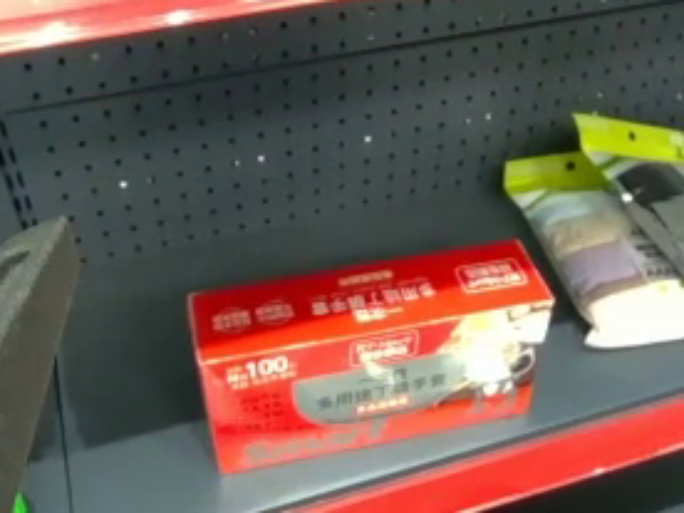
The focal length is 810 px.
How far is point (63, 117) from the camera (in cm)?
65.7
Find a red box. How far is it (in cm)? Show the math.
Location: (363, 355)
Edges: (204, 384), (548, 319)
Span in the image = √((548 - 204)² + (384 - 319)²) = 350 px
Real span ≈ 23.2 cm
Distance = focal length × real span / span in the image = 810 × 23.2 / 350 = 53.7 cm
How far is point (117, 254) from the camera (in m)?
0.759
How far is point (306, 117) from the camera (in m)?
0.720
